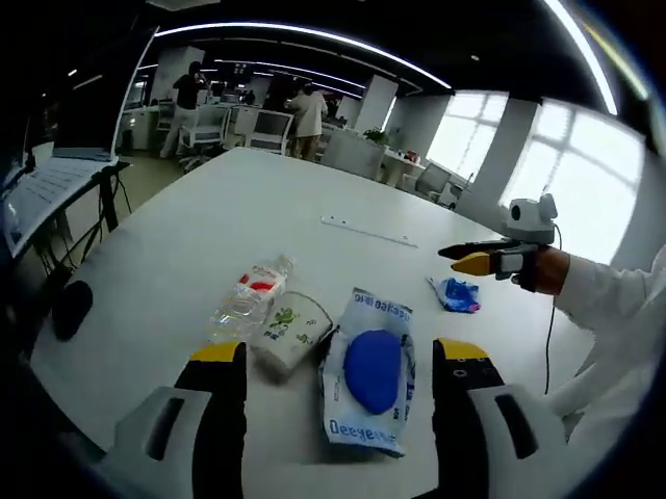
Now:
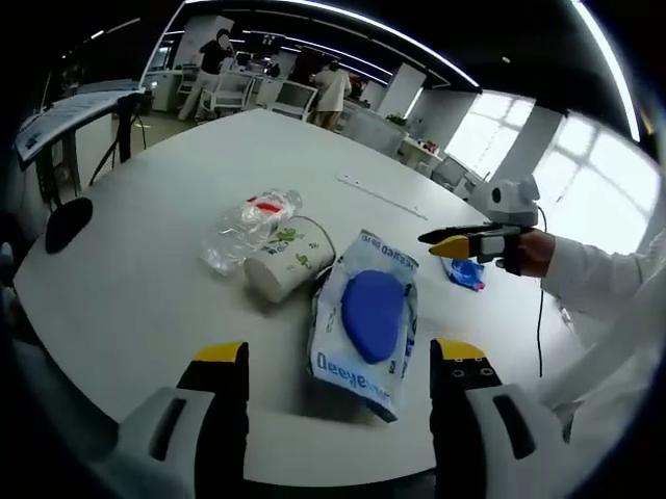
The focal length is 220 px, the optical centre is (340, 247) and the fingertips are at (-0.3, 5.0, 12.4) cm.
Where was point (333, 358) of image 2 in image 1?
[343, 421]
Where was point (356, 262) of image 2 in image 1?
[352, 327]
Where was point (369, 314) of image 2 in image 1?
[370, 373]
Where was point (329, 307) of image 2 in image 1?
[333, 377]
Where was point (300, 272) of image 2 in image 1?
[302, 349]
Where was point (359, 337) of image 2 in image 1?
[364, 395]
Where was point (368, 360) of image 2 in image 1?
[374, 412]
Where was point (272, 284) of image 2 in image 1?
[278, 363]
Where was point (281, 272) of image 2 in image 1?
[285, 354]
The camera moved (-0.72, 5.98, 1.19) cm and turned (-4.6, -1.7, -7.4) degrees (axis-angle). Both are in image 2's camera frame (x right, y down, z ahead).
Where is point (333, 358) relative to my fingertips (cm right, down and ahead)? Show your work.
Match in image 1: (343, 421)
Lens distortion: too large to triangulate
Depth ≈ 15.7 cm
Right of the camera ≈ -0.5 cm
Down from the camera ≈ 8.7 cm
Offset = (right, down, depth) - fingertips = (-0.5, 8.7, 15.7) - (-0.3, 5.0, 12.4) = (-0.2, 3.7, 3.3) cm
Is that point where the fingertips would close? no
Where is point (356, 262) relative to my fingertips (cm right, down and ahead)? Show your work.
Match in image 1: (352, 327)
Lens distortion: too large to triangulate
Depth ≈ 24.9 cm
Right of the camera = (x - centre x) * depth / focal length = (356 - 340) * 24.9 / 220 = 1.8 cm
Down from the camera = (y - centre y) * depth / focal length = (262 - 247) * 24.9 / 220 = 1.7 cm
Offset = (right, down, depth) - fingertips = (1.8, 1.7, 24.9) - (-0.3, 5.0, 12.4) = (2.1, -3.3, 12.5) cm
Is that point where the fingertips would close? no
